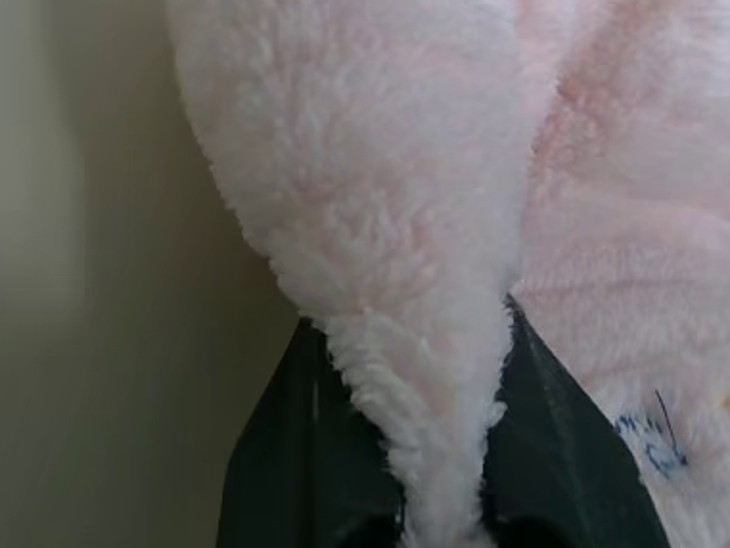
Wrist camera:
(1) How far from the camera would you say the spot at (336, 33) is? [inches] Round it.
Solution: 3 inches.
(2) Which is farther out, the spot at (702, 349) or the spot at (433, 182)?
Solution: The spot at (702, 349).
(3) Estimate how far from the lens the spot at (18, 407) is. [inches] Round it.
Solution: 3 inches.
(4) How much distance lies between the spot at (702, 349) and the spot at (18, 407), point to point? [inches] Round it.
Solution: 3 inches.
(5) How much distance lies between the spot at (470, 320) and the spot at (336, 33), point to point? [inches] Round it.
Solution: 1 inch.
